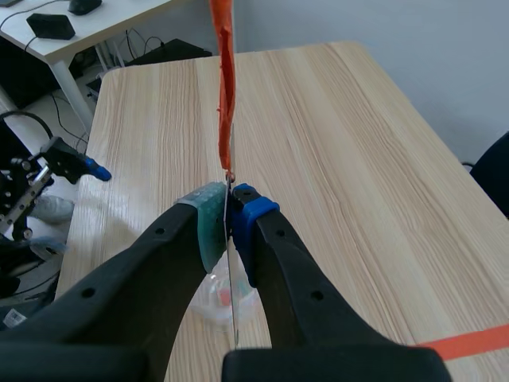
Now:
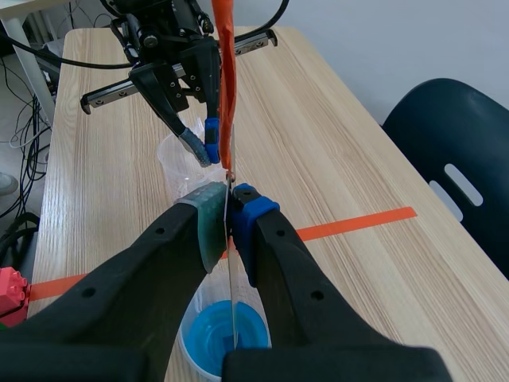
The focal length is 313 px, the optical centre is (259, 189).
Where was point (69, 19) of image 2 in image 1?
[126, 40]
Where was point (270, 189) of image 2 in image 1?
hidden
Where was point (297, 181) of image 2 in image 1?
[360, 275]
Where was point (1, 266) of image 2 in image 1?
hidden
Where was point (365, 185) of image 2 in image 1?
[458, 282]
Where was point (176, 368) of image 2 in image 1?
out of view
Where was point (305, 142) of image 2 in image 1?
[371, 211]
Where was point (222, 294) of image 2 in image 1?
out of view
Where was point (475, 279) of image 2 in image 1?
out of view
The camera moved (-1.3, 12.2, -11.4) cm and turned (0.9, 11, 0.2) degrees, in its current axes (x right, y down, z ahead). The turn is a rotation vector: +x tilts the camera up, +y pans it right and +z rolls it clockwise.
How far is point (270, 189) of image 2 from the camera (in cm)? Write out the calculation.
Same point in image 1: hidden, so can't triangulate
Depth ≈ 49.1 cm
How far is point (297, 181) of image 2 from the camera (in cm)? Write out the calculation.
Same point in image 1: (360, 275)
Lens distortion: small
With the camera's turn undone = (360, 275) rotated by (-0.9, -11, -0.2) degrees = (297, 276)
Shift in y = 276 − 181 = 95 px
Pixels from centre = 276 − 189 = 87 px
Depth = (focal length × move down − pixels from centre × move ahead) ÷ shift = (313 × 12.2 − 87 × (-11.4)) ÷ 95 = (3818.6 − (-991.8)) ÷ 95 = 4810.4 ÷ 95 = 50.6 cm
